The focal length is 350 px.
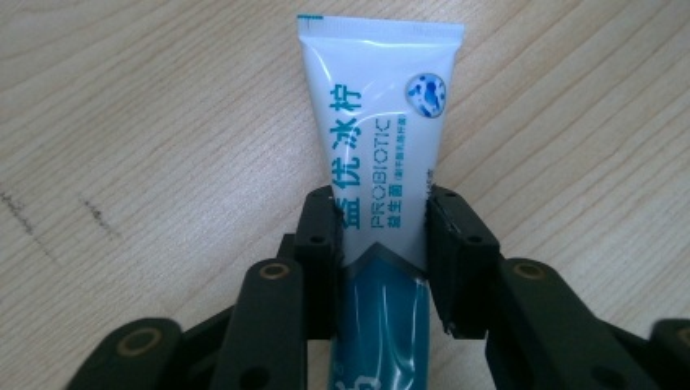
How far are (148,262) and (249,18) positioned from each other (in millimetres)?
88

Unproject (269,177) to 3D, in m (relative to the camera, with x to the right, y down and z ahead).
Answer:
(-0.025, -0.006, 0.117)

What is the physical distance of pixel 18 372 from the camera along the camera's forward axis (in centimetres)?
12.0

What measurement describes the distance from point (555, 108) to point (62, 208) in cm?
16.8

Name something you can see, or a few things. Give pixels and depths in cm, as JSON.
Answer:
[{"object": "tube", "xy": [378, 137], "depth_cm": 8.5}]

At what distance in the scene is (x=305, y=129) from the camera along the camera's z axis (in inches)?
4.58

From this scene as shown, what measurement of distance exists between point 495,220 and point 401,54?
2.63 inches

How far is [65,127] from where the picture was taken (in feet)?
0.38

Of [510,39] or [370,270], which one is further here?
[510,39]

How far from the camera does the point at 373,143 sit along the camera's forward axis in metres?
0.09

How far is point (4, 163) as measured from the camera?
11.6cm

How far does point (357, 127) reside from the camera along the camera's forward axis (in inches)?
3.32

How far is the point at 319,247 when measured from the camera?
7.2 cm

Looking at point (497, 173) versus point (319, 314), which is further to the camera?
point (497, 173)

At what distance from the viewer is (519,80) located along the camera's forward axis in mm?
117

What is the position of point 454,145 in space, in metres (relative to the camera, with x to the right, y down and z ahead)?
(0.036, -0.017, 0.117)

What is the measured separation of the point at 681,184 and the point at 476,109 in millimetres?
74
